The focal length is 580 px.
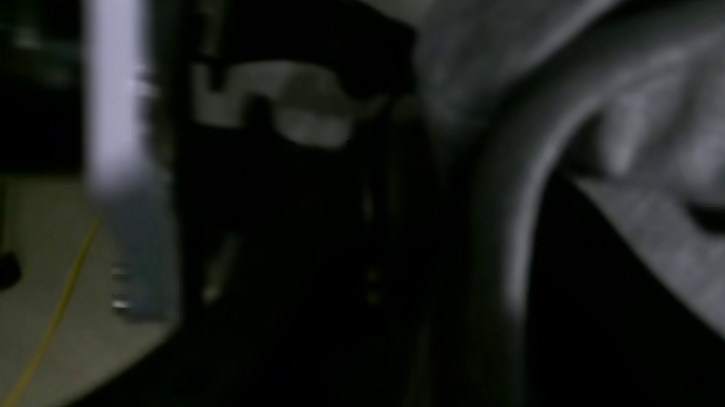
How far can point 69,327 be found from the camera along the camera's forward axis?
259 mm

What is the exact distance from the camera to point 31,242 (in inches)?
10.75

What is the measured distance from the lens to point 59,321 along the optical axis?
0.262 meters

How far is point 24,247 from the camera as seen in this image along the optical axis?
0.274 m

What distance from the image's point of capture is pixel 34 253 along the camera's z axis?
0.891 ft

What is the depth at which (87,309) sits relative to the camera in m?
0.257

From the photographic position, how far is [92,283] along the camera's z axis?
25.8cm

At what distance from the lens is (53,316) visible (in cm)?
26.3
